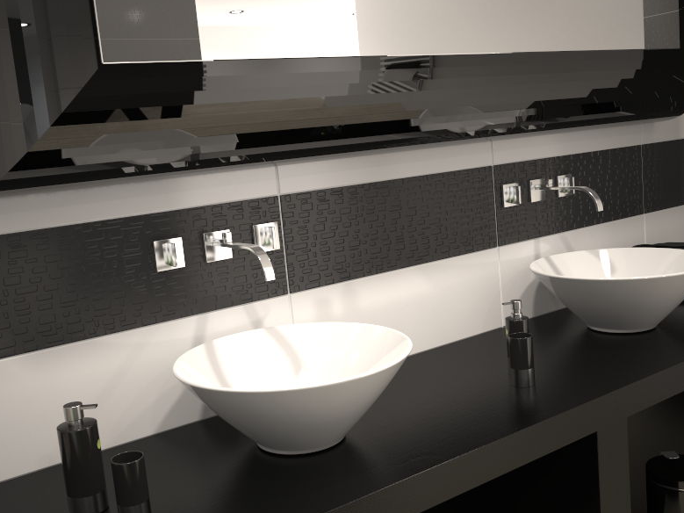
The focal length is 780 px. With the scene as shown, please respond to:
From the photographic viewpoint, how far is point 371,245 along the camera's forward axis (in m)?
2.35

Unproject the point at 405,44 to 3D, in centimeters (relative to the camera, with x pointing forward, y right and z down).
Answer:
(204, 16, -55)

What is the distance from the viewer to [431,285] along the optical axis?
2.51m

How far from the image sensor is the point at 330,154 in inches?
82.1

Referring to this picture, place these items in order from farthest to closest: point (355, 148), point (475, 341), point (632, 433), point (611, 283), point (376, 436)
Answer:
1. point (632, 433)
2. point (475, 341)
3. point (611, 283)
4. point (355, 148)
5. point (376, 436)

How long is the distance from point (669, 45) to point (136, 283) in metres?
2.01

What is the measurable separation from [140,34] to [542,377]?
1.36 m

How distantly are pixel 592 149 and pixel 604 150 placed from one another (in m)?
0.08

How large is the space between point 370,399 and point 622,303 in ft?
3.46

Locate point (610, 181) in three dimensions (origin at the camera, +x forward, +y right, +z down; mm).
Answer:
(3041, 1028, -288)

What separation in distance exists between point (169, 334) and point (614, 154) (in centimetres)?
192

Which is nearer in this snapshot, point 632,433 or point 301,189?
point 301,189

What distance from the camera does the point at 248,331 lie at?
6.75 feet

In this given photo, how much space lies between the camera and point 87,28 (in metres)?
1.54

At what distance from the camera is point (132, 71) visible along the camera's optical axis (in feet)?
5.25

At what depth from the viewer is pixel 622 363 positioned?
222 cm

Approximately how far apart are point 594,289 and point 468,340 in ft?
1.45

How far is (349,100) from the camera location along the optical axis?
1.96 meters

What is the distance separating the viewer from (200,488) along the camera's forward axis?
162 cm

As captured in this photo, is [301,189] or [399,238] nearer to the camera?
[301,189]

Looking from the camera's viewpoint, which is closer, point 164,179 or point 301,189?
point 164,179

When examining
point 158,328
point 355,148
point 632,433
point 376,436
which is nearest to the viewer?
point 376,436

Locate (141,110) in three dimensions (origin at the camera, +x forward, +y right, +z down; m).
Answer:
(1.63, -0.42, -0.31)
